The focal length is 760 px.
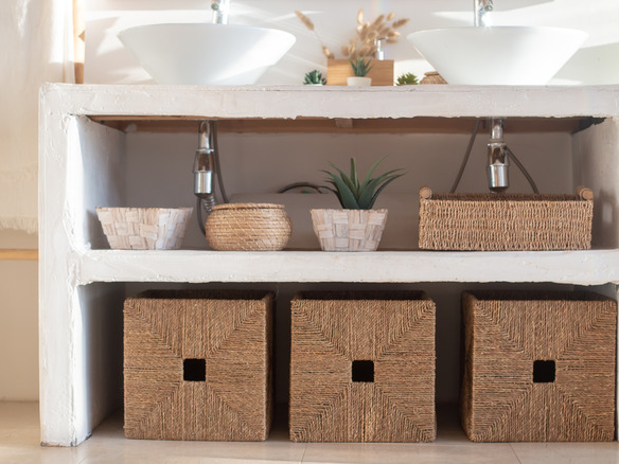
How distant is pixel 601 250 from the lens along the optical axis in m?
1.58

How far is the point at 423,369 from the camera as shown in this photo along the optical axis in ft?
5.34

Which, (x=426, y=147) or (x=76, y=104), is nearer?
(x=76, y=104)

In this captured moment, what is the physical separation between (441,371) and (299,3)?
1055 mm

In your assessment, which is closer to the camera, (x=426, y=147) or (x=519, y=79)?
(x=519, y=79)

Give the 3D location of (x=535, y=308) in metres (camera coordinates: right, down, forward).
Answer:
(0.49, 0.17, 1.62)

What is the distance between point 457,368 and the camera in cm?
201

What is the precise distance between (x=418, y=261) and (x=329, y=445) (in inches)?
17.4

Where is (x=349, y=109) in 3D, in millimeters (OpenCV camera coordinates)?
(84, -258, 1594)

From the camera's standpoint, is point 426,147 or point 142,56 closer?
point 142,56

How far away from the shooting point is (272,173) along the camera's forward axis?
6.71ft

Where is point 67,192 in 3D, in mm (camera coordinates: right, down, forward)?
(-511, -84, 1621)

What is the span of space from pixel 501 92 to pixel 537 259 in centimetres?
36

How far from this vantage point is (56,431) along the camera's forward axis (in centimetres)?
163

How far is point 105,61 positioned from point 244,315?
2.80ft

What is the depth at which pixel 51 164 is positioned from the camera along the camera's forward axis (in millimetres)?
1620

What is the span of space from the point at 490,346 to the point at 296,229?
0.57 meters

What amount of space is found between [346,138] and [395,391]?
72cm

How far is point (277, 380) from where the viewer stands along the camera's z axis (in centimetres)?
206

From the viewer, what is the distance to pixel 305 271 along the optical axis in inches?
62.4

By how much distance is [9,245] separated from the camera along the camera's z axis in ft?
6.81
